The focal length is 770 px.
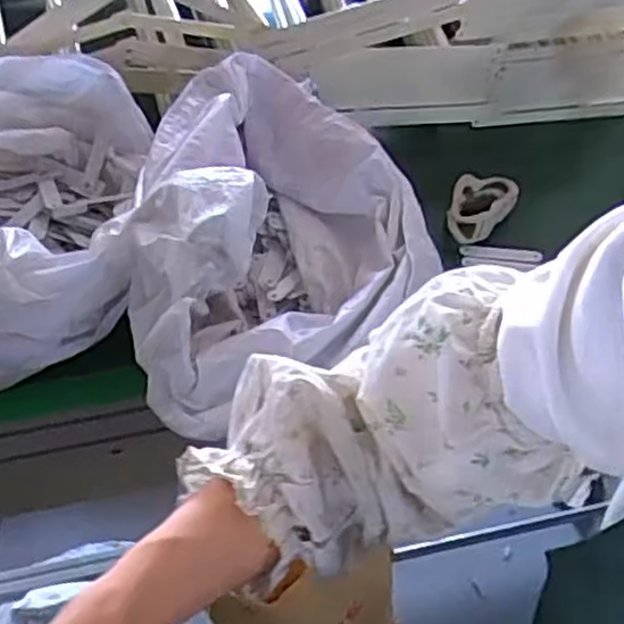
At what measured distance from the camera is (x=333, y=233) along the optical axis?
82.2cm

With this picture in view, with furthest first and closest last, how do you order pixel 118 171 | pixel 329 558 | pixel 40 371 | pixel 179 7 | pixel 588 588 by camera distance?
pixel 179 7 > pixel 118 171 > pixel 40 371 > pixel 329 558 > pixel 588 588

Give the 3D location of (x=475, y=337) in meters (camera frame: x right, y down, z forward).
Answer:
(0.071, 0.011, 0.343)

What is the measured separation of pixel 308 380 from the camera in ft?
1.22

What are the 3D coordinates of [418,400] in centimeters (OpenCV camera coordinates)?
(4.7, 4.0, 34.7)

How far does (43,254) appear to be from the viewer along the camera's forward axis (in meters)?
0.64

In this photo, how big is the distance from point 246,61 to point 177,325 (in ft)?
1.25

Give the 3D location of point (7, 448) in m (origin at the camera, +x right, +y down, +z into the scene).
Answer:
(-0.299, 0.134, 0.725)

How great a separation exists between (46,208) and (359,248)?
1.078ft

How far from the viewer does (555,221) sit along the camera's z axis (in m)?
1.20

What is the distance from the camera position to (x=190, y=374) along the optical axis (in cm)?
62.8

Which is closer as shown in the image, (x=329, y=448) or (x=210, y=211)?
(x=329, y=448)

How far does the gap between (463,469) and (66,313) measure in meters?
0.47

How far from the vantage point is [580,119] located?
1.11 meters

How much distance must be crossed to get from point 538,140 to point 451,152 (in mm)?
120

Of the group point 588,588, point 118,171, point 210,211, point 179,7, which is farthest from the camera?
point 179,7

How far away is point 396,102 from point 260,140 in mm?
259

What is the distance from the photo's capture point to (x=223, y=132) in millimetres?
757

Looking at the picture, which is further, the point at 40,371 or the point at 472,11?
the point at 472,11

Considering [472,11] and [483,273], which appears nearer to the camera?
[483,273]

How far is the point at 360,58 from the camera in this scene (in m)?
0.97

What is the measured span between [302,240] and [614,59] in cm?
52.4

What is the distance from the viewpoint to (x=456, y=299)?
1.152 feet
